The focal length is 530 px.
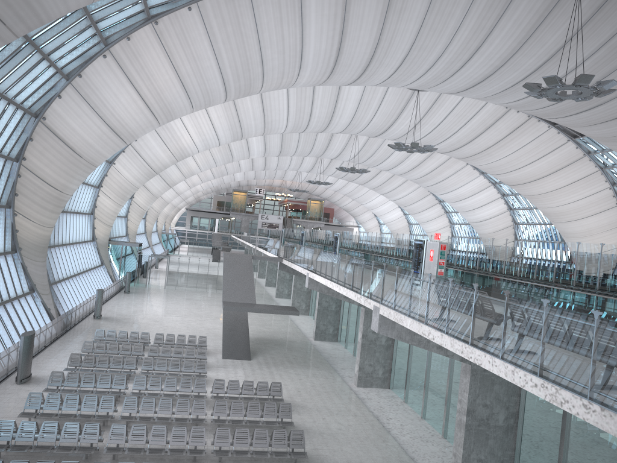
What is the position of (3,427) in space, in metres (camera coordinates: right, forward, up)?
(-8.02, 14.04, -5.15)

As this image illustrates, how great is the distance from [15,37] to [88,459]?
11.2 metres

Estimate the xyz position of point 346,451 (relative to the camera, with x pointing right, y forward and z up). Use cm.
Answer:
(117, 1659, -684)

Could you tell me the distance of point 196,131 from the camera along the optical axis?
4449 centimetres

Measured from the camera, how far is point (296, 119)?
154ft

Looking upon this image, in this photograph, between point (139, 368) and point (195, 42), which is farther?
point (195, 42)

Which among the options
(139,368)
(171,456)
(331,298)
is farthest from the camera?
(331,298)

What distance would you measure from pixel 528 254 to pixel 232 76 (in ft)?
57.7

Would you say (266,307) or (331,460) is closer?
(331,460)

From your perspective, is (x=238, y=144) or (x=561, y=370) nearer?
(x=561, y=370)

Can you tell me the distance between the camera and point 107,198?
44.7 meters

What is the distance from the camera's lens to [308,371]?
2583cm

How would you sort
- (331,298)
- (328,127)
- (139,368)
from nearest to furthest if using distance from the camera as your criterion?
(139,368), (331,298), (328,127)

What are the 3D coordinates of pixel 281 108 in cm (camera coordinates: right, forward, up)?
(-231, 4493, 1031)

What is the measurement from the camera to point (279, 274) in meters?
53.8

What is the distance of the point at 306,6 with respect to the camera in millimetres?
25013

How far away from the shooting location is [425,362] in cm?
2114

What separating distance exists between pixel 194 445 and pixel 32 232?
17953 mm

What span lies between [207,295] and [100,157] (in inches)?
902

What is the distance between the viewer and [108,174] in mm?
43283

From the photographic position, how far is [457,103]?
45.1 meters

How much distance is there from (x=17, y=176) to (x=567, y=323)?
25508 millimetres

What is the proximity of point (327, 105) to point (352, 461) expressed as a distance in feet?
112
